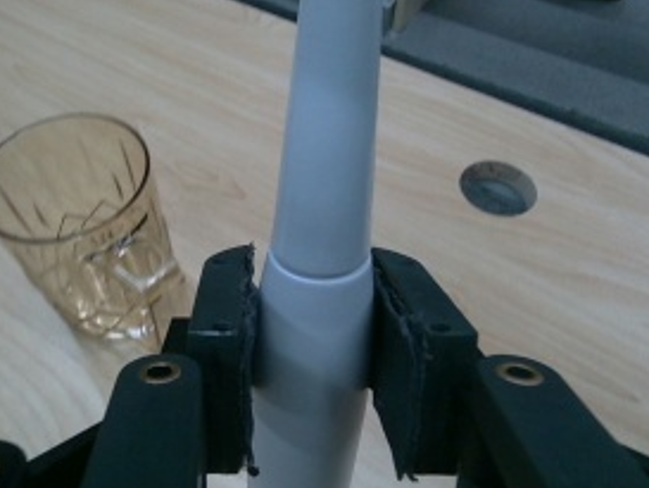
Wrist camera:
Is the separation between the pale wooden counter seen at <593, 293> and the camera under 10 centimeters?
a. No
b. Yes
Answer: a. No
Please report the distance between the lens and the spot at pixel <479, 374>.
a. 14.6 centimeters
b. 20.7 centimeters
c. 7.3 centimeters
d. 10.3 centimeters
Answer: c. 7.3 centimeters
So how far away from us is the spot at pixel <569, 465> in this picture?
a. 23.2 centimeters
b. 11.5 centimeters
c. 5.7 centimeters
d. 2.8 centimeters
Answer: c. 5.7 centimeters
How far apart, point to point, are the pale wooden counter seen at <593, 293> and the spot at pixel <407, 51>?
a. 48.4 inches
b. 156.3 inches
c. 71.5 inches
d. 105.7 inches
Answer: a. 48.4 inches
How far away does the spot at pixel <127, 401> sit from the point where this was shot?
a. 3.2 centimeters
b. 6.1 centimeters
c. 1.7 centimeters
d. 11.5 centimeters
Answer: b. 6.1 centimeters
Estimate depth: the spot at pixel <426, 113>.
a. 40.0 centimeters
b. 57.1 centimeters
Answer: a. 40.0 centimeters
